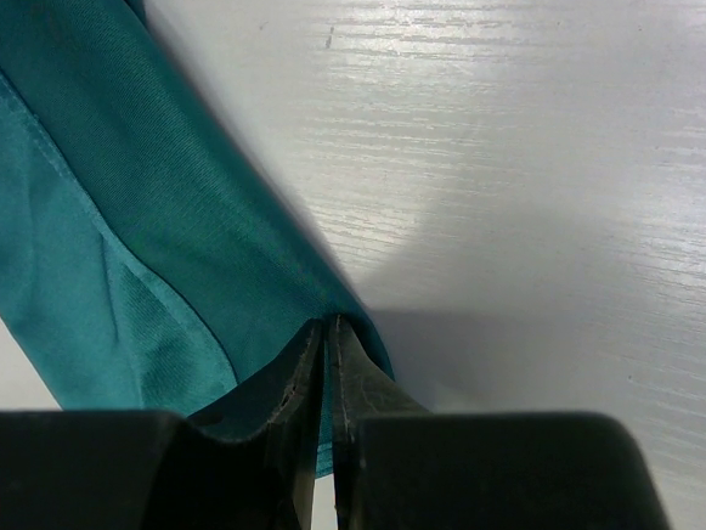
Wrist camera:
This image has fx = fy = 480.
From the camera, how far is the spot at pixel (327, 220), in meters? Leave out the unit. 0.141
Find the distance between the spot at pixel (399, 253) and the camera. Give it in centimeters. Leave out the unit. 13.4
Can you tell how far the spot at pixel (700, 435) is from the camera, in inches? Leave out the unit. 4.6
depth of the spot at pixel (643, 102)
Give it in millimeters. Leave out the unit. 99
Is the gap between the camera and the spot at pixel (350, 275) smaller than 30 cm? Yes.
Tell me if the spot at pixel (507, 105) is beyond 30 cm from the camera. No.
